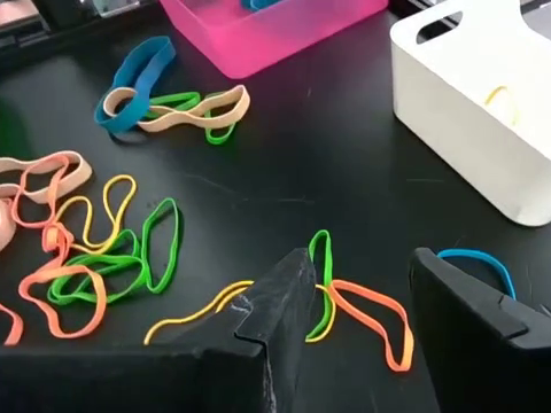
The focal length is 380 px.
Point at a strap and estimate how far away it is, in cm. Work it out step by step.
Pixel: (339, 286)
Endpoints: (350, 282), (412, 356)
Size in the image = √((412 - 350)² + (356 - 282)²) = 97 px
True size ≈ 6.3 cm
Distance from the camera = focal length · true size / size in the image = 380 · 6.3 / 97 = 24.7 cm
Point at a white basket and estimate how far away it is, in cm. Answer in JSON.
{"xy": [507, 148], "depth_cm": 24.9}
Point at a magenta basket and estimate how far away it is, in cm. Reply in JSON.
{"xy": [245, 38], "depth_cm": 37.2}
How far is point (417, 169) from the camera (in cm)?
32.6
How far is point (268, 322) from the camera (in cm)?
6.4
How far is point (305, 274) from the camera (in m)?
0.090
